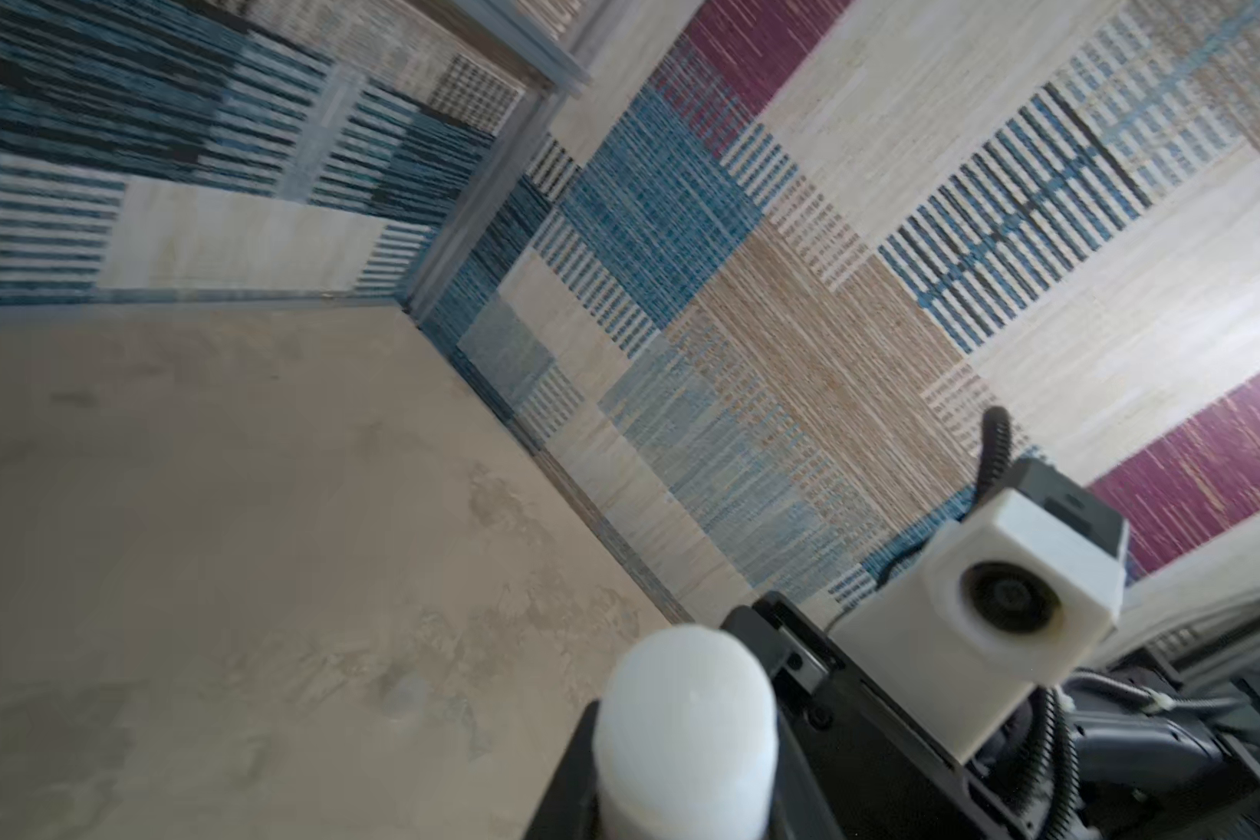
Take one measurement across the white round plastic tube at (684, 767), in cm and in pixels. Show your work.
Physical size ≈ 2.2 cm
Opposite edges: (593, 767), (776, 767)
Size in pixels = 776 - 593 = 183 px
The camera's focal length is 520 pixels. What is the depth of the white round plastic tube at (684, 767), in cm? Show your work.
Depth = focal length · physical size / size in pixels = 520 · 2.2 / 183 = 6.3 cm
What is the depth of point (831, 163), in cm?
59.6
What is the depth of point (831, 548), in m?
0.710
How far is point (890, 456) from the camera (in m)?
0.658
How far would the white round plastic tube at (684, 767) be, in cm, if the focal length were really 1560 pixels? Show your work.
Depth = focal length · physical size / size in pixels = 1560 · 2.2 / 183 = 18.8 cm
